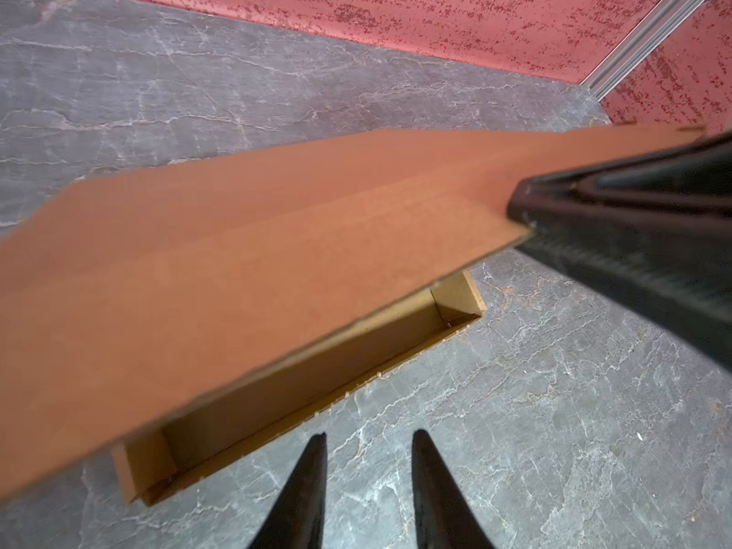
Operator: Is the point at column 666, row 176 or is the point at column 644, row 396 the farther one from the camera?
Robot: the point at column 644, row 396
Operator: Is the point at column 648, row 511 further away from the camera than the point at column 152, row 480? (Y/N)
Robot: Y
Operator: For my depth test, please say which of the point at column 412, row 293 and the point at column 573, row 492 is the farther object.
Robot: the point at column 573, row 492
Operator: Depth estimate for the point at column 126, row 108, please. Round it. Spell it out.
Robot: twenty-three centimetres
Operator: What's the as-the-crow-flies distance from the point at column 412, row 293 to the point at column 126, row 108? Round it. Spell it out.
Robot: twenty-eight centimetres
